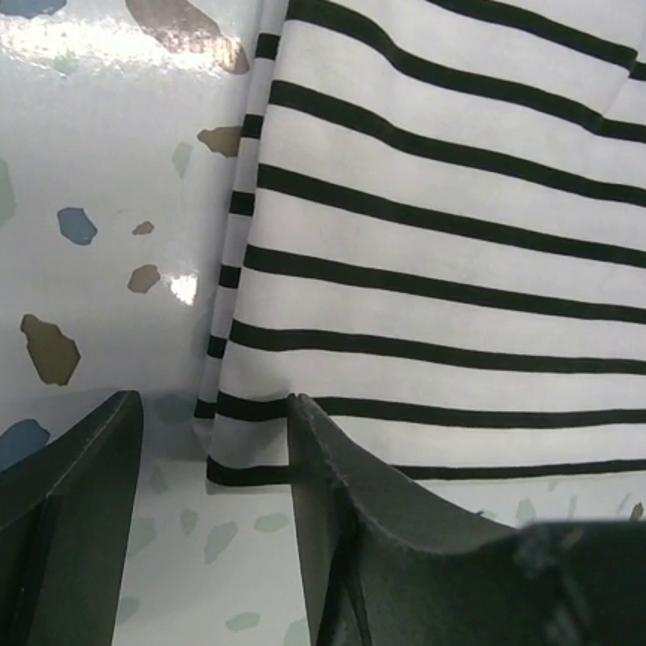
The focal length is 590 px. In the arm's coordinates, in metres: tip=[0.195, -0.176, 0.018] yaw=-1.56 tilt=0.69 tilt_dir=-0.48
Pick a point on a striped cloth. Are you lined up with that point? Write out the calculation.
Striped cloth: at (468, 259)
Where the gripper would land if lowered vertically: (212, 404)
Error right in the image ~ 0.080 m
Error up in the image ~ 0.033 m
Image right, in the arm's axes = (cos(yaw), sin(yaw)) = (cos(-1.56), sin(-1.56)) = (0.011, -1.000)
Image up, in the arm's axes = (-sin(yaw), cos(yaw)) = (1.000, 0.011)
Move = error right * image right + error up * image up = 0.080 * (0.011, -1.000) + 0.033 * (1.000, 0.011) = (0.034, -0.080) m
New position = tip + move = (0.195, -0.176) + (0.034, -0.080) = (0.229, -0.256) m
Length of the move = sqrt(0.034**2 + (-0.080)**2) = 0.087 m
Lined up (within 0.02 m)? 0.087 >= 0.02, so no
